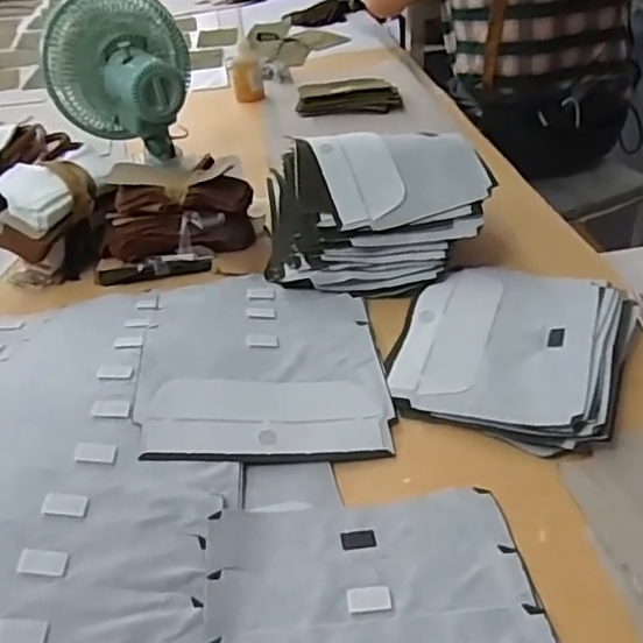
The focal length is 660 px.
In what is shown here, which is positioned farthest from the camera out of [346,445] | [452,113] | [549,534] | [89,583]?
[452,113]

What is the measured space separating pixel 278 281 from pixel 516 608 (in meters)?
0.467

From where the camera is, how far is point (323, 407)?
0.660 meters

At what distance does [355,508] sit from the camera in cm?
58.0

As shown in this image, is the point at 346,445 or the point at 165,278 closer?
the point at 346,445

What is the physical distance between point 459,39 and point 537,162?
300 millimetres

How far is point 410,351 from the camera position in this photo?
2.332 feet

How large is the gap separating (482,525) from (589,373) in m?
0.194

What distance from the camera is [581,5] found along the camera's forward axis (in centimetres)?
124.5

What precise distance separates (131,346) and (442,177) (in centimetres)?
41.5

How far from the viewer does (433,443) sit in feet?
2.073

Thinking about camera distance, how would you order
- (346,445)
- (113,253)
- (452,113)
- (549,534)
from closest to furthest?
(549,534) → (346,445) → (113,253) → (452,113)

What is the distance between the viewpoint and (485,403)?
2.113 ft

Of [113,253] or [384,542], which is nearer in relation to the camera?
[384,542]

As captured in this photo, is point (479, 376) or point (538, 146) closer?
point (479, 376)

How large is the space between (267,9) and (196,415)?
178.6 cm

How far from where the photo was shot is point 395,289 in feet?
2.674

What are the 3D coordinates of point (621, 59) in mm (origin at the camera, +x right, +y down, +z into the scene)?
(592, -516, 1307)

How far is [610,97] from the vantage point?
1.314 m

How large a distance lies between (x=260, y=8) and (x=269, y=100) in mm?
867

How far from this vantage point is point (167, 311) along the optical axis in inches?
30.57

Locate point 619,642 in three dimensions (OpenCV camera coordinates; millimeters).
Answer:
(210, 226, 466)

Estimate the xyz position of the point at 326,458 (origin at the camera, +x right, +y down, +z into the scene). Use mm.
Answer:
(5, 128, 621)
